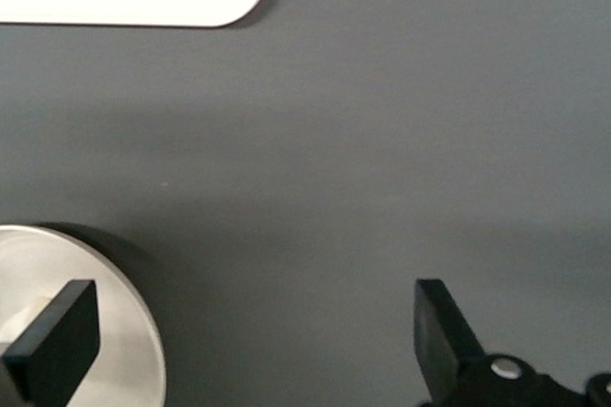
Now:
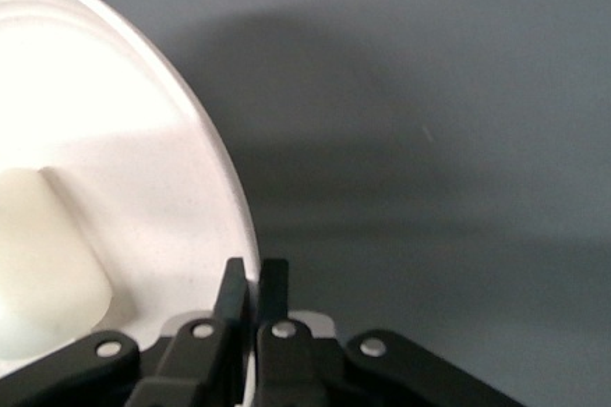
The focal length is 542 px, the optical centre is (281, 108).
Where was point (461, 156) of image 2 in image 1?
[183, 207]
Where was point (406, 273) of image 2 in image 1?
[149, 276]
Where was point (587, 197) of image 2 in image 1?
[252, 239]
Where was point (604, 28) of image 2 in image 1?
[262, 143]
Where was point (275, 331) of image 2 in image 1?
on the gripper
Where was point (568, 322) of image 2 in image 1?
[240, 313]
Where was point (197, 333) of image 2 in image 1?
on the gripper
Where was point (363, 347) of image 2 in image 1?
on the gripper
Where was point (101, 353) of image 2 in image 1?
on the gripper
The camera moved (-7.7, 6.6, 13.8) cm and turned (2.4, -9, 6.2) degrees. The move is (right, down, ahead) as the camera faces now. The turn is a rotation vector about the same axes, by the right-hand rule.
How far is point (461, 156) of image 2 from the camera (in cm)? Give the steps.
In image 1: (183, 207)
Lens distortion: small
With the camera's turn undone = (183, 207) rotated by (-2.4, 9, -6.2) degrees = (281, 234)
Disparity in x = 281 - 461 = -180 px
Pixels from centre = 281 - 281 = 0 px
Depth = (focal length * move right - pixels from centre * move ahead) / disparity = (542 * (-7.7) - 0 * 13.8) / (-180) = (-4173.4 - 0) / (-180) = -4173.4 / (-180) = 23.2 cm
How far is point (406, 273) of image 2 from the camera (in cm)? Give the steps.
In image 1: (149, 276)
Lens distortion: small
With the camera's turn undone = (149, 276) rotated by (-2.4, 9, -6.2) degrees = (255, 306)
Disparity in x = 255 - 406 = -151 px
Pixels from centre = 255 - 281 = -26 px
Depth = (focal length * move right - pixels from centre * move ahead) / disparity = (542 * (-7.7) - (-26) * 13.8) / (-151) = (-4173.4 - (-358.8)) / (-151) = -3814.6 / (-151) = 25.3 cm
